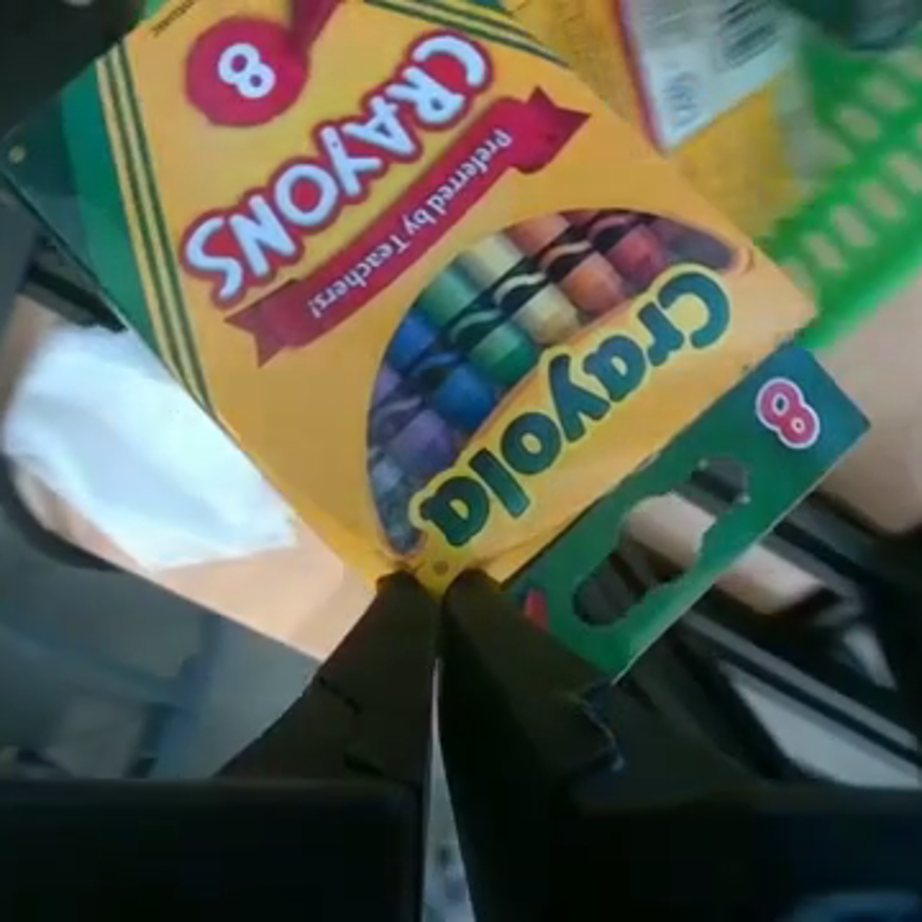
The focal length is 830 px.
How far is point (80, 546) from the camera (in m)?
0.34
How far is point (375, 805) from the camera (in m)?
0.04
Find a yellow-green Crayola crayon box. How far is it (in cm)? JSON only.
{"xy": [403, 252], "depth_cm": 10.0}
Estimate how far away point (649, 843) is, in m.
0.05
